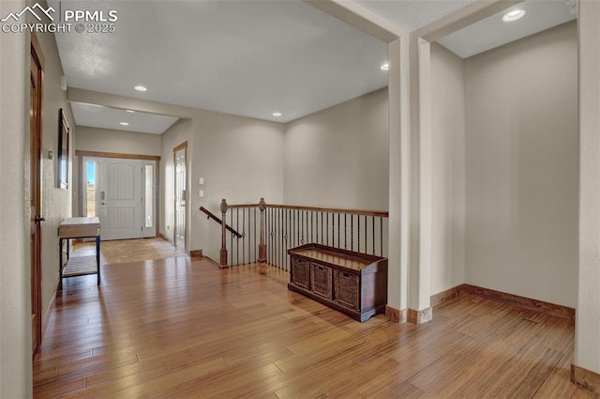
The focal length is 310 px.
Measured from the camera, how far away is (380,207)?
4504mm

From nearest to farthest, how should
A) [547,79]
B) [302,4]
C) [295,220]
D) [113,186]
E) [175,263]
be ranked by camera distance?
[302,4], [547,79], [175,263], [295,220], [113,186]

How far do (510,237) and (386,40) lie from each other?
237 centimetres

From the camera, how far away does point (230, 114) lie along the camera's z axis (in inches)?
230

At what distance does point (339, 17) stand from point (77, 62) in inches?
125

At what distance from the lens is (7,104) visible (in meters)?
1.19

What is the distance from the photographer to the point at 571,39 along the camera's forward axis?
9.23 feet

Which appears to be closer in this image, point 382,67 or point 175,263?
point 382,67

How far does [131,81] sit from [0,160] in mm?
3497

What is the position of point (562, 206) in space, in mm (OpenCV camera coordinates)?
(2457, 61, 2861)

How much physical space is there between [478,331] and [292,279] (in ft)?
6.42

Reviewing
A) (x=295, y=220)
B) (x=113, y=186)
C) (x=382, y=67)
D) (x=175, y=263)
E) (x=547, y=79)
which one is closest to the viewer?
(x=547, y=79)

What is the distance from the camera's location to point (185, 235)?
595cm

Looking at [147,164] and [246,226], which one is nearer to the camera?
[246,226]

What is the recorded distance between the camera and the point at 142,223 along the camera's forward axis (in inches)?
311

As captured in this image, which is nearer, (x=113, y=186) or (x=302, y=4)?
(x=302, y=4)

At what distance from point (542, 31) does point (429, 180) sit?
188cm

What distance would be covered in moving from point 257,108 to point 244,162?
1.12 meters

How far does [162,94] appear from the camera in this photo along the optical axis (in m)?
4.71

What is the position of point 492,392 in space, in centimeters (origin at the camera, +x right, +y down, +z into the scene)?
(113, 113, 179)

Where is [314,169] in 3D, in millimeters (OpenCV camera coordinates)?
(274, -565, 5766)

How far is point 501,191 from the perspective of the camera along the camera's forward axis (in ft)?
10.7

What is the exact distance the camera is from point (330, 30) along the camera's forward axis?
290 cm
